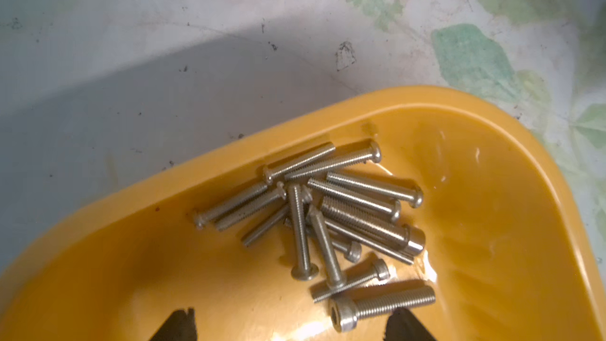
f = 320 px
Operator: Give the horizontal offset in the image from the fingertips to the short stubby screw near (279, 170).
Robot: 5 millimetres left
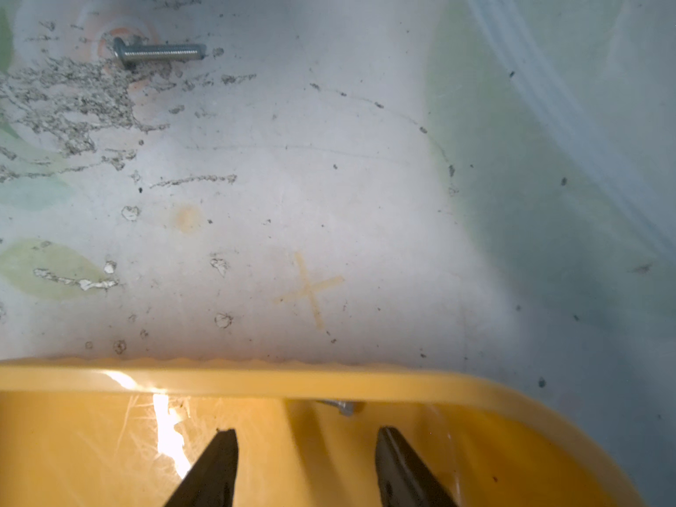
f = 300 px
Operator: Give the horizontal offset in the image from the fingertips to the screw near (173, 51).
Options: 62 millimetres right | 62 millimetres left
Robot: 62 millimetres left
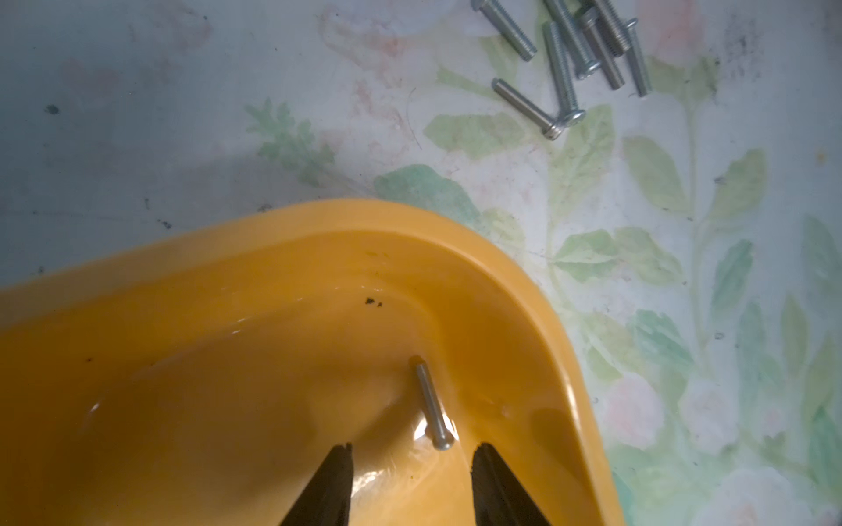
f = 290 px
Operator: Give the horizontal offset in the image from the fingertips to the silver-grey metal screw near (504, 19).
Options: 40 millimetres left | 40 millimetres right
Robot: 40 millimetres right
